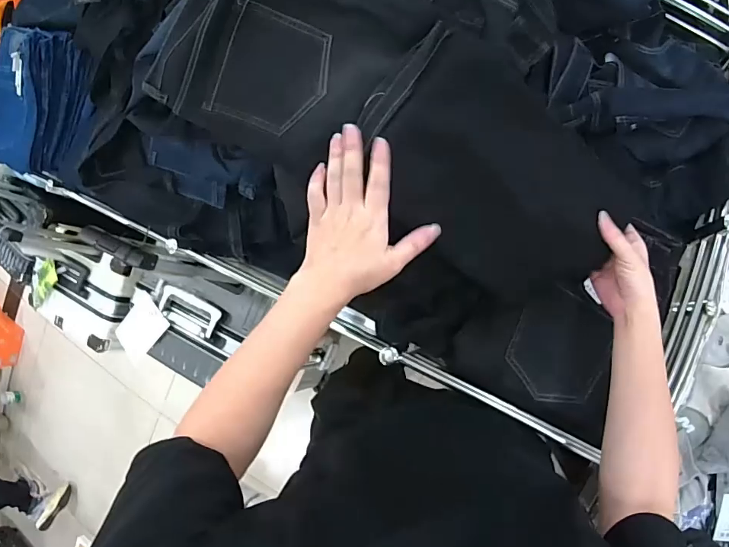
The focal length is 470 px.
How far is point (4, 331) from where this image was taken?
5.730 ft

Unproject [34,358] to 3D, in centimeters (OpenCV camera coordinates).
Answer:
(-157.0, 38.0, 181.9)

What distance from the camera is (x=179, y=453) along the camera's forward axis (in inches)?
14.14

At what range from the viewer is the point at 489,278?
600 millimetres

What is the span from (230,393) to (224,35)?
426 mm

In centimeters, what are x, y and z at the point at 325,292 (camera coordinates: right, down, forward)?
(-3.8, 1.8, 44.6)

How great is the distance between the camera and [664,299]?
58.8 cm

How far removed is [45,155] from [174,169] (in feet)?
1.276

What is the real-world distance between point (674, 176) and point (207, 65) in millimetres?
680

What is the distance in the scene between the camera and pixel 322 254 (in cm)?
46.2

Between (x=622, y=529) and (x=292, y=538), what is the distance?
314 mm

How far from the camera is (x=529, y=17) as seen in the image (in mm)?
506

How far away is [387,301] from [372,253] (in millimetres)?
212

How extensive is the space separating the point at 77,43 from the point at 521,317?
97.3 centimetres

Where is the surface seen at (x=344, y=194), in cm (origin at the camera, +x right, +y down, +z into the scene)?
(-2.0, -8.1, 47.7)

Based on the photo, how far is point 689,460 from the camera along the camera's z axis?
1.846ft

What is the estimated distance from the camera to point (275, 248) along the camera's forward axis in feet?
2.470

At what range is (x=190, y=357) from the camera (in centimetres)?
96.6
